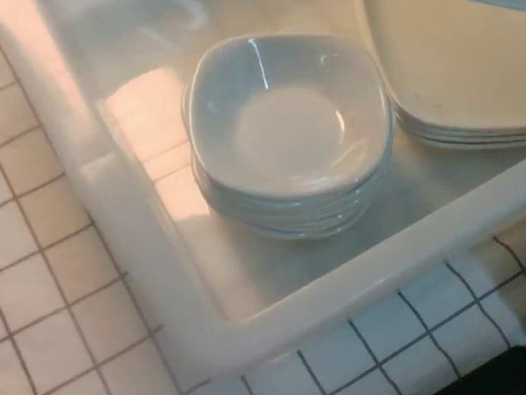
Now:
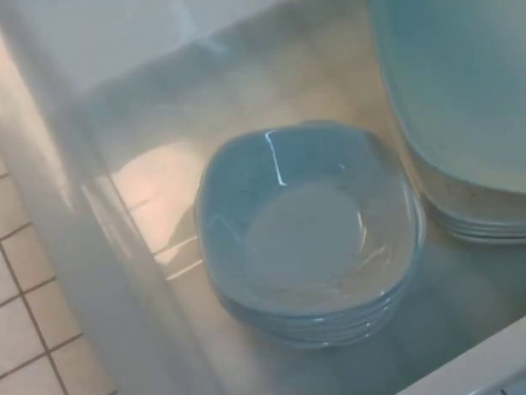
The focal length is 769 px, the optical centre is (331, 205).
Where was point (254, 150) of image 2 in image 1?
[241, 55]
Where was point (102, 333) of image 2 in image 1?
[98, 200]
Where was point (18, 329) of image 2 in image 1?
[12, 229]
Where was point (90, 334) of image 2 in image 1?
[87, 201]
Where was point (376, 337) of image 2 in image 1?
[350, 236]
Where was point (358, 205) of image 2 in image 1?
[334, 109]
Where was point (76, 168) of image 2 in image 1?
[72, 61]
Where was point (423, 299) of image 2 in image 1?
[394, 203]
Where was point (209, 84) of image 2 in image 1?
[193, 10]
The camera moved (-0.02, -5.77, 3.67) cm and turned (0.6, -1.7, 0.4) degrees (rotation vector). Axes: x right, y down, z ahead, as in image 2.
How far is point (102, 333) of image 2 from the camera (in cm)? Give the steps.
In image 1: (98, 200)
Lens distortion: small
Without the rotation = (98, 200) rotated by (-0.6, 1.7, -0.4) degrees = (123, 210)
Shift in y = 210 − 333 = -123 px
Pixels from centre = 210 − 205 = 5 px
Depth = (focal length × move down − pixels from centre × move ahead) ÷ shift = (769 × (-5.77) − 5 × 3.67) ÷ (-123) = (-4437.13 − 18.35) ÷ (-123) = -4455.48 ÷ (-123) = 36.2 cm
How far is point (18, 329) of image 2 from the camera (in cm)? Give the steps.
In image 1: (12, 229)
Lens distortion: small
Without the rotation = (12, 229) rotated by (-0.6, 1.7, -0.4) degrees = (39, 239)
Shift in y = 239 − 329 = -90 px
Pixels from centre = 239 − 205 = 34 px
Depth = (focal length × move down − pixels from centre × move ahead) ÷ shift = (769 × (-5.77) − 34 × 3.67) ÷ (-90) = (-4437.13 − 124.78) ÷ (-90) = -4561.91 ÷ (-90) = 50.7 cm
